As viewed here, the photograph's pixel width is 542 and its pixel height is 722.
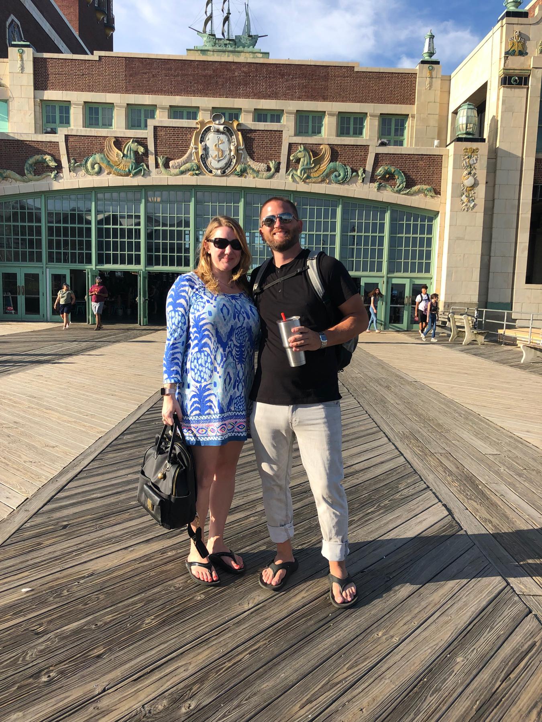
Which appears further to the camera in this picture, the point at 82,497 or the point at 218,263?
the point at 82,497

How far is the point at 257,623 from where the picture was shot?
2.49 meters

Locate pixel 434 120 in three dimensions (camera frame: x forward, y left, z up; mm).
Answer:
(22781, -7207, 10611)

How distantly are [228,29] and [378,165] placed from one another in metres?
14.1

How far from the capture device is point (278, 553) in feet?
9.41

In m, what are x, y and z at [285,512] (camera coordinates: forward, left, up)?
(2.76, -0.08, -0.81)

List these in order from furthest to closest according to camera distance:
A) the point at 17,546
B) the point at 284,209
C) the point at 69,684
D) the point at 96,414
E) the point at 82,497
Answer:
the point at 96,414, the point at 82,497, the point at 17,546, the point at 284,209, the point at 69,684

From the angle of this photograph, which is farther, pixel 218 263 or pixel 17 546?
pixel 17 546

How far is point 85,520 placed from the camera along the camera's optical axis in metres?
3.58

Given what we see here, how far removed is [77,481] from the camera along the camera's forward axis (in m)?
4.31

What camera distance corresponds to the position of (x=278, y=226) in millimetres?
2572

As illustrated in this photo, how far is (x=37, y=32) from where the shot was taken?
28516 millimetres

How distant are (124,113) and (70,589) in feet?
77.7

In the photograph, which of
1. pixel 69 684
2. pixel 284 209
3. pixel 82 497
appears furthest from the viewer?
pixel 82 497

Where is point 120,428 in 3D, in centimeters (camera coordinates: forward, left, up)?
(593, 173, -77)

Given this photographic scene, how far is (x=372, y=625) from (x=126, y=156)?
20553 mm

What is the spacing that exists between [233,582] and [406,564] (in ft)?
3.36

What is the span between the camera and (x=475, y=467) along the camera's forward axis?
482 cm

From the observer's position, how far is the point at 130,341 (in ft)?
49.6

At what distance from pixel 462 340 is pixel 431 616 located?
1597cm

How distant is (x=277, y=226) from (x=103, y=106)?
23.8 meters

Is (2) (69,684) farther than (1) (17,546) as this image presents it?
No

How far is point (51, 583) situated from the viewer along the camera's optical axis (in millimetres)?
2805
